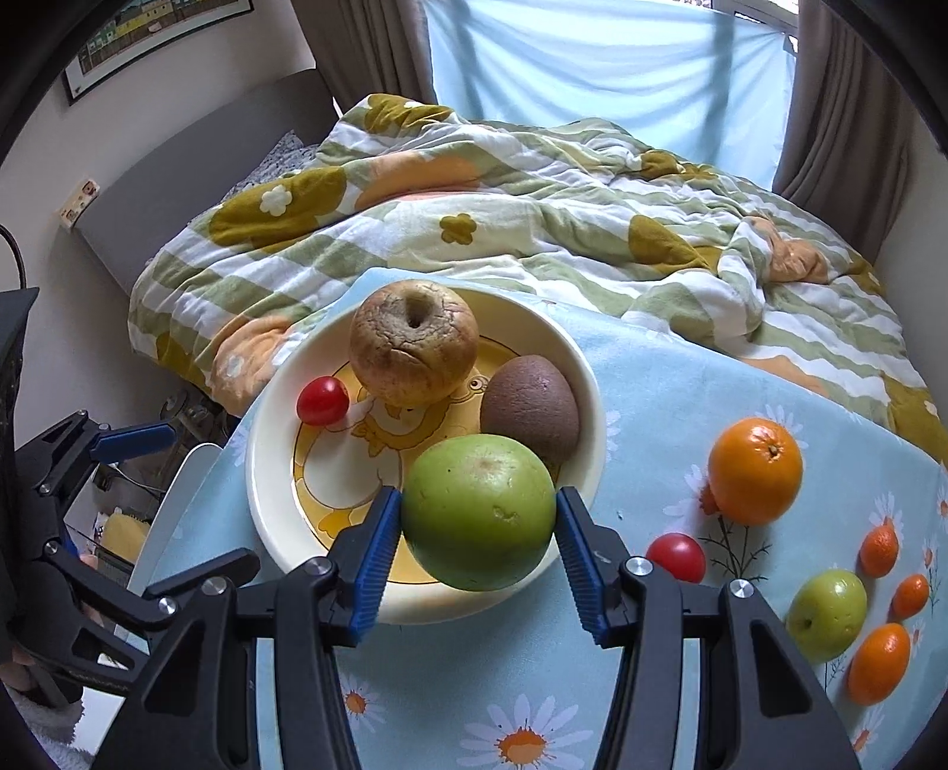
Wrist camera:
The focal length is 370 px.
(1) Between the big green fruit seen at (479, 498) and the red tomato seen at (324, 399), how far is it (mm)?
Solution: 142 mm
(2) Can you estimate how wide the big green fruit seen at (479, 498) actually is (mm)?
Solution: 47 mm
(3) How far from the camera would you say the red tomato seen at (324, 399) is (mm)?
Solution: 204 mm
